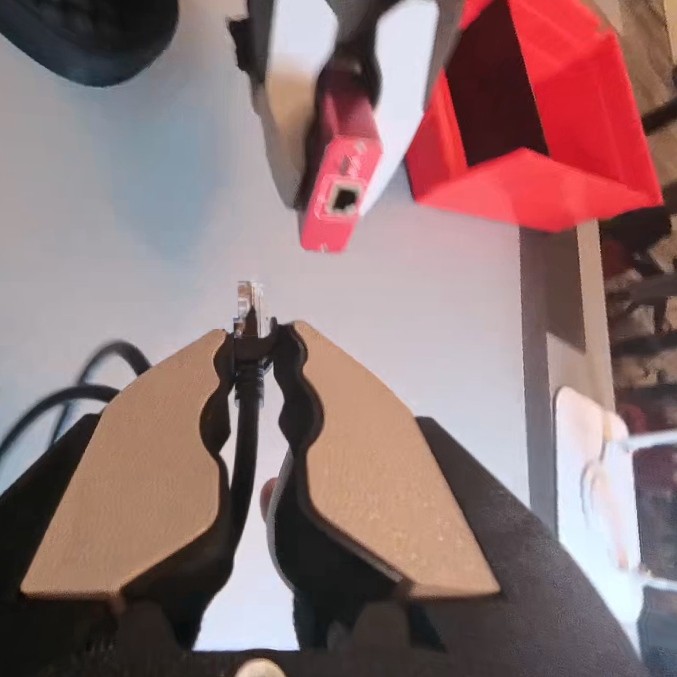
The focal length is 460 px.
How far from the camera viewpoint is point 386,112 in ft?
0.743

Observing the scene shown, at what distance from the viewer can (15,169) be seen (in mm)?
225

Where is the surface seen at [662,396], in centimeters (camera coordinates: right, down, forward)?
(115.7, 22.5, 192.7)

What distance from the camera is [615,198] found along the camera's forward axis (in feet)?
1.759

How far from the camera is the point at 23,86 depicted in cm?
23.8

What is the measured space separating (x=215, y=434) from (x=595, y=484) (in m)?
0.544

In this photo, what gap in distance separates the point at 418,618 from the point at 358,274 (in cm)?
33.4

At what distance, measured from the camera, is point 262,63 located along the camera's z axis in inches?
8.04

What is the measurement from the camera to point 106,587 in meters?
0.057

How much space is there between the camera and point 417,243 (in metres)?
0.447

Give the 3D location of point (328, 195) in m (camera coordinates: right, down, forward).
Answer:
(-0.007, -0.062, 0.208)

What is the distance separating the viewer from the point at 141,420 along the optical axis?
0.286 feet

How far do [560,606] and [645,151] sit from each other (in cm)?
63.4

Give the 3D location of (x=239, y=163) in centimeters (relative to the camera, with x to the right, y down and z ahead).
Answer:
(-7.4, -12.3, 32.8)

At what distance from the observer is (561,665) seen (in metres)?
0.058

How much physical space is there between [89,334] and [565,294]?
561mm
